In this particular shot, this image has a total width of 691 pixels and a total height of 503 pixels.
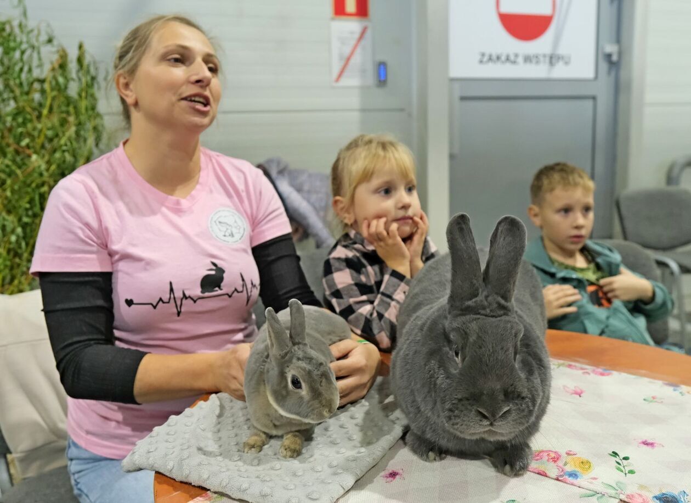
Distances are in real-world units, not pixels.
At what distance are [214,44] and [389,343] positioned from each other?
0.88 meters

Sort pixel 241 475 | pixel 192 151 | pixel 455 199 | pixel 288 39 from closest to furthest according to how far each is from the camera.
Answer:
1. pixel 241 475
2. pixel 192 151
3. pixel 288 39
4. pixel 455 199

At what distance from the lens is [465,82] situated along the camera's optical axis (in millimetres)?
3115

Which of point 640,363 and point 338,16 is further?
point 338,16

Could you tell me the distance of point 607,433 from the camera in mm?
881

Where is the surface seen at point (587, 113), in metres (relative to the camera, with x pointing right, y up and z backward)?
(1.56, 0.89, -3.45)

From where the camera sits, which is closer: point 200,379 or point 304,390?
point 304,390

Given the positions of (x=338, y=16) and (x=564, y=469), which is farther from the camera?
(x=338, y=16)

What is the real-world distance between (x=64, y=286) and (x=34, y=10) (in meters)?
1.77

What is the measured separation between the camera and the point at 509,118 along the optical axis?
3.27 metres

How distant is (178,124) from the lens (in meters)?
1.19

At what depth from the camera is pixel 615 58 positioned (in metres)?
3.38

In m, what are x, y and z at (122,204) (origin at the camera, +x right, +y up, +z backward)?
(-0.49, 0.10, -1.18)

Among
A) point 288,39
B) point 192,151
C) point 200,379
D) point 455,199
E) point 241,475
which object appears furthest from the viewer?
point 455,199

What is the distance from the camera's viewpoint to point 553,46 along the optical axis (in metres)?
3.25

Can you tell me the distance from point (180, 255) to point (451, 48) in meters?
2.41

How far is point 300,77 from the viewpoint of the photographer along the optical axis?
2707 millimetres

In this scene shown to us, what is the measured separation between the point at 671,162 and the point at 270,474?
3.81m

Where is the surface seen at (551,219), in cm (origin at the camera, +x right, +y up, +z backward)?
(77, 12, -198)

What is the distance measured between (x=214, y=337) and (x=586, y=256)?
143 centimetres

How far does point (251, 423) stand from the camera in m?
0.89

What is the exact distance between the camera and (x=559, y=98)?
336cm

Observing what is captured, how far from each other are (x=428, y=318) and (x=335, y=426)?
26 cm
